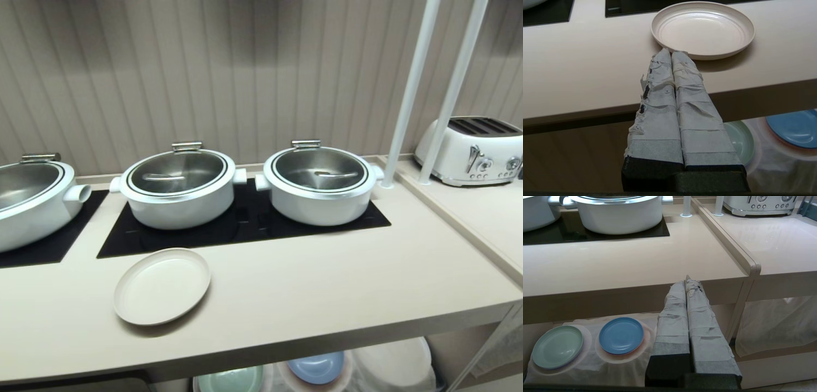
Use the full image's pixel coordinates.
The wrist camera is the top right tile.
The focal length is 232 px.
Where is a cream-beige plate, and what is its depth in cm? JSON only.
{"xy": [703, 29], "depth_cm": 46.5}
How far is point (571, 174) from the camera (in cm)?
41.4
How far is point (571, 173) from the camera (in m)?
0.411
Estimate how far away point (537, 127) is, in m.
0.332
